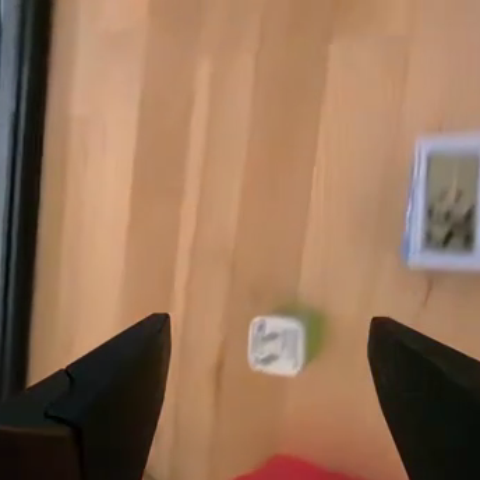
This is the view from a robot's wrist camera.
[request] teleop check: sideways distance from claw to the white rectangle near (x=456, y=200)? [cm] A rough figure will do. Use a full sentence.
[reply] The left/right gap between the gripper fingers and the white rectangle near (x=456, y=200) measures 10 centimetres right.
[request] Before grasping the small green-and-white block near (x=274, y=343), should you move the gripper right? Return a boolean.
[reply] True
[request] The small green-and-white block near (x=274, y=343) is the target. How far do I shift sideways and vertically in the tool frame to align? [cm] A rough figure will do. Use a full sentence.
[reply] The sideways and vertical offset from the gripper's axis to the small green-and-white block near (x=274, y=343) is 2 centimetres right and 8 centimetres down.
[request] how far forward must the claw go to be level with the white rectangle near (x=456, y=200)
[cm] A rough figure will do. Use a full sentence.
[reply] In the pointing direction, the distance still to close between the jaws and the white rectangle near (x=456, y=200) is 11 centimetres.
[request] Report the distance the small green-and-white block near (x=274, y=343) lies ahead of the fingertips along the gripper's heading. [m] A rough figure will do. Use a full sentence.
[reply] The along-axis distance from the fingertips to the small green-and-white block near (x=274, y=343) works out to 0.13 metres.
